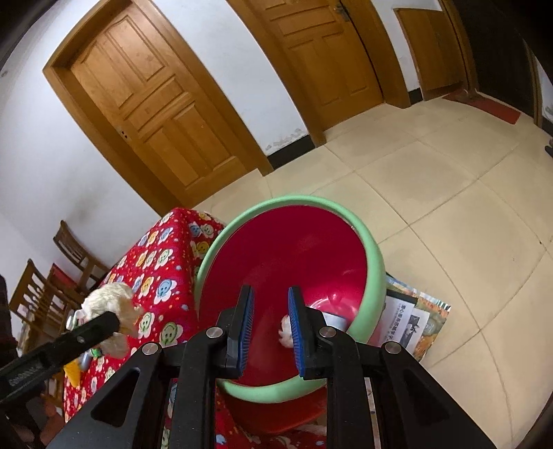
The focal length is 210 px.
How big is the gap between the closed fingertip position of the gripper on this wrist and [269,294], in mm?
259

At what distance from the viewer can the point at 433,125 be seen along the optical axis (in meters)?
0.99

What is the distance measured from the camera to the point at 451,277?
51.1cm

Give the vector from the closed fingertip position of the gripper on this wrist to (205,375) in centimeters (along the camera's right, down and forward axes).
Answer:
(-2.2, 0.8, -7.4)

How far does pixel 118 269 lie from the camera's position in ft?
1.31

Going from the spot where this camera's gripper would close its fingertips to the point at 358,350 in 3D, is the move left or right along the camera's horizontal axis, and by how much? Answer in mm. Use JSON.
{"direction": "right", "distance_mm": 32}

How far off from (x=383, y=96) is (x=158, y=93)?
1.86 m

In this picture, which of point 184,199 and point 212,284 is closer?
point 212,284

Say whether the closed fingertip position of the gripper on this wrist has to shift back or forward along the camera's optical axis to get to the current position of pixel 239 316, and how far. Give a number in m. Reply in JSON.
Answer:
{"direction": "back", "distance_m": 0.039}

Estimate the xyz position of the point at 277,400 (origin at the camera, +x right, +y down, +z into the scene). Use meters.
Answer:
(0.004, 0.128, 0.130)

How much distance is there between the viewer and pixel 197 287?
27.6 centimetres

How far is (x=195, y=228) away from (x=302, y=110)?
1.24 metres

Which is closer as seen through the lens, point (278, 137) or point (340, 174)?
point (340, 174)

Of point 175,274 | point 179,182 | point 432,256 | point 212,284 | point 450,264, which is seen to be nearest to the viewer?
point 175,274

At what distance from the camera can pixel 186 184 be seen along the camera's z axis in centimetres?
168.6

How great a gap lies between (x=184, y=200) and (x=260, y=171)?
758mm

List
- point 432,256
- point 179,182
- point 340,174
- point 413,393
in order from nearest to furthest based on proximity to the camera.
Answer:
point 413,393, point 432,256, point 340,174, point 179,182

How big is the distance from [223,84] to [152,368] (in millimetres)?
1435

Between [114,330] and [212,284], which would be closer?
[114,330]

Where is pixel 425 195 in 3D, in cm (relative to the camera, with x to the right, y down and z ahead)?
(68.0, -18.1, 75.6)

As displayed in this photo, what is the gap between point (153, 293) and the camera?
24.9 centimetres

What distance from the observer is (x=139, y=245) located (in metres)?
0.41

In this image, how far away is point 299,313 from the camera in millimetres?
88

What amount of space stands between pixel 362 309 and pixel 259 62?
1427mm

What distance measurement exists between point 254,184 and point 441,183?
3.993 ft

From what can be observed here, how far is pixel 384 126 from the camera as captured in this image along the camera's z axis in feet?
4.04

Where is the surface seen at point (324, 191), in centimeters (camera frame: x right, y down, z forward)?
(28.1, -24.5, 111.7)
